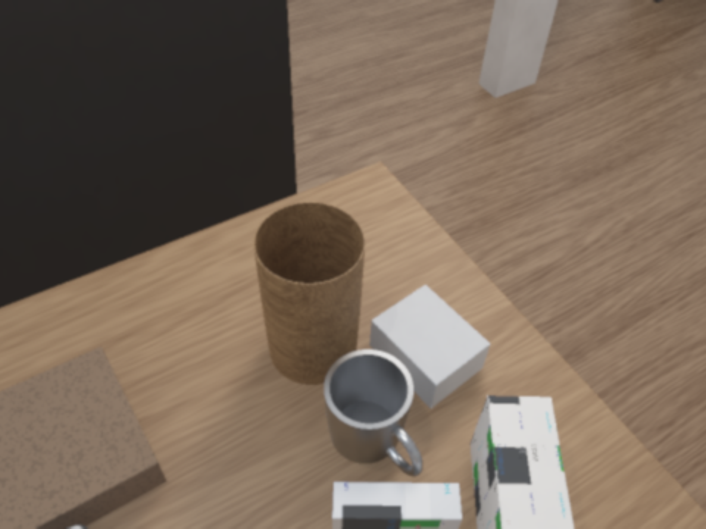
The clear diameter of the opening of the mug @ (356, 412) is 0.07 meters.
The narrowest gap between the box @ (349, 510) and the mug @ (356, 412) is 0.01 meters.
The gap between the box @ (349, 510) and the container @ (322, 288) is 0.13 meters.
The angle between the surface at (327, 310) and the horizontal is 90°.
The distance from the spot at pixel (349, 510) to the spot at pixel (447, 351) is 0.19 meters.
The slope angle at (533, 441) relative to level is 0°.
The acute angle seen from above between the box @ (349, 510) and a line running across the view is 1°.
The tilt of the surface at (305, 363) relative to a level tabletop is 89°.
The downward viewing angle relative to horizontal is 50°.
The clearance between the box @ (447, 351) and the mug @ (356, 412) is 0.03 meters.
